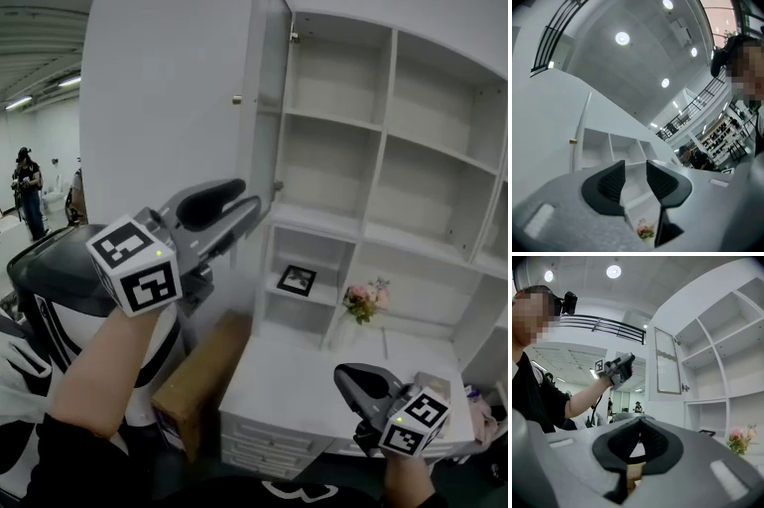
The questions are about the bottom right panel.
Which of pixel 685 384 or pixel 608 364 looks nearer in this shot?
pixel 608 364

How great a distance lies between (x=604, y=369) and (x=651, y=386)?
255mm

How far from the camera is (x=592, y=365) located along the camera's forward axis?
2.839 metres

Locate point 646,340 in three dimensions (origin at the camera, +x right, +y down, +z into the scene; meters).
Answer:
(0.260, -1.275, 2.090)

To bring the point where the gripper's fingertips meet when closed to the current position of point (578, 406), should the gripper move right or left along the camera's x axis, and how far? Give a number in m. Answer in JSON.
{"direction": "left", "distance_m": 0.272}

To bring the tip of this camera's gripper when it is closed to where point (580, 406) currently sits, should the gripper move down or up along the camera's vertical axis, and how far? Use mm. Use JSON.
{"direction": "down", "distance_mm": 62}

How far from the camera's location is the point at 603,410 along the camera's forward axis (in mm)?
1297

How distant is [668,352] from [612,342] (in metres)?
1.612

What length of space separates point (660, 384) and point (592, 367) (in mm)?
3393

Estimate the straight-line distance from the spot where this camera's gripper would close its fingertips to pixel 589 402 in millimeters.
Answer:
305

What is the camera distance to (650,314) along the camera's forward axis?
9.345ft

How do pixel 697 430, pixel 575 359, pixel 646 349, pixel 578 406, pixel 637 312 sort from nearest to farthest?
1. pixel 578 406
2. pixel 697 430
3. pixel 646 349
4. pixel 575 359
5. pixel 637 312

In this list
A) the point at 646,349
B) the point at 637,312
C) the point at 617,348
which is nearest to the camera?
the point at 617,348

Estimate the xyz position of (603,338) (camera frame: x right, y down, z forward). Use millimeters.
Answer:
(-867, -1069, 1606)

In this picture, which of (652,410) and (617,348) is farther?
(617,348)

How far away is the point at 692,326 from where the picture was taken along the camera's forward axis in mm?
481

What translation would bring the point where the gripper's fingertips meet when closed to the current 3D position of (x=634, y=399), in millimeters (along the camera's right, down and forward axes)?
(-297, 1365, 5822)

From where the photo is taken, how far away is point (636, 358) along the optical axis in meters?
1.922

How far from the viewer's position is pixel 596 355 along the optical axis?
2.206 metres

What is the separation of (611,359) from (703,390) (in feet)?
5.480

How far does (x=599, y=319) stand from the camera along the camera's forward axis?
73.05 inches

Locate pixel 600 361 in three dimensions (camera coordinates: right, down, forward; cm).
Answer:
(-16.8, -9.2, 31.1)

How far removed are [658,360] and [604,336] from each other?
1.828 meters

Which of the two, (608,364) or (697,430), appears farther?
(697,430)

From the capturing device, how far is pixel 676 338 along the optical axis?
64.2cm

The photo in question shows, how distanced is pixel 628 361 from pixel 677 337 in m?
0.660

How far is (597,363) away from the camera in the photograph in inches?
12.58
